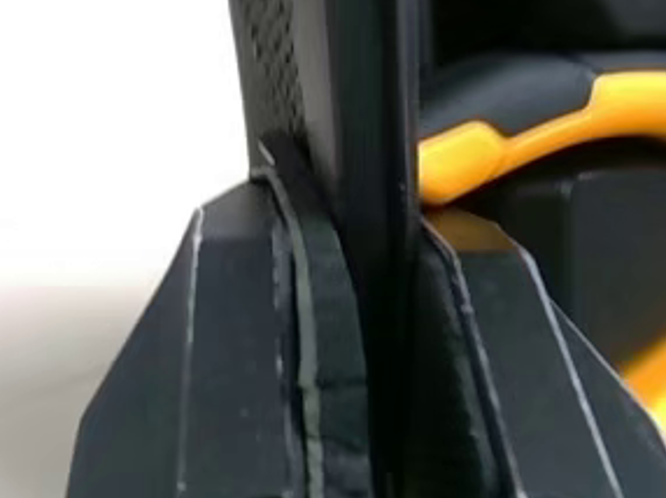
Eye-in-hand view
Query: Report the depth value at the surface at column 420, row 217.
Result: around 7 cm
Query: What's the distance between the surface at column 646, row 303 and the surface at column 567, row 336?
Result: around 4 cm
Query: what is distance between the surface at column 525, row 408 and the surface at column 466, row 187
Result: around 3 cm
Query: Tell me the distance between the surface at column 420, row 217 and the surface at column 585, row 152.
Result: around 3 cm
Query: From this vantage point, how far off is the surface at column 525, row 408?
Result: around 6 cm
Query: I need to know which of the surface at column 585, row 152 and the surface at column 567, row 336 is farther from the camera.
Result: the surface at column 585, row 152
